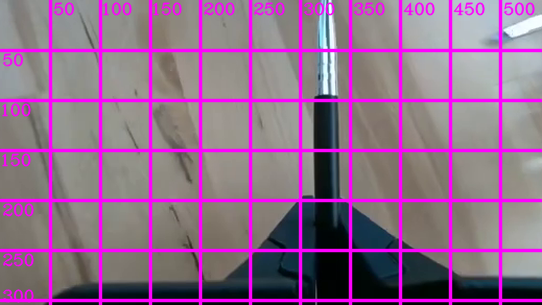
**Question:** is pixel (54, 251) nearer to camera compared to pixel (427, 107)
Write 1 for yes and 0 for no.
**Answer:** 1

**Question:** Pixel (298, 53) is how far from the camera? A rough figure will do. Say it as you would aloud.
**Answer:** Fourteen centimetres

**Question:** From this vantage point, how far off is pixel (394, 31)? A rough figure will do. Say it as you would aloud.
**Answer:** Fifteen centimetres

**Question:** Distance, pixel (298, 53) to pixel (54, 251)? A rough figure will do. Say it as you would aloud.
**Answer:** Eleven centimetres

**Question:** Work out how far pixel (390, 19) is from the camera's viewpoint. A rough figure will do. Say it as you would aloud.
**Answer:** Fifteen centimetres

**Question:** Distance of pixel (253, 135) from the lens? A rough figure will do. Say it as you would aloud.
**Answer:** Thirteen centimetres

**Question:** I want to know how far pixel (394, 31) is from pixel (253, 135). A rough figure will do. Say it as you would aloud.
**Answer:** Eight centimetres

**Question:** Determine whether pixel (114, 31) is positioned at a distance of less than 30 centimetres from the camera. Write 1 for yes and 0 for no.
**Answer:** 1

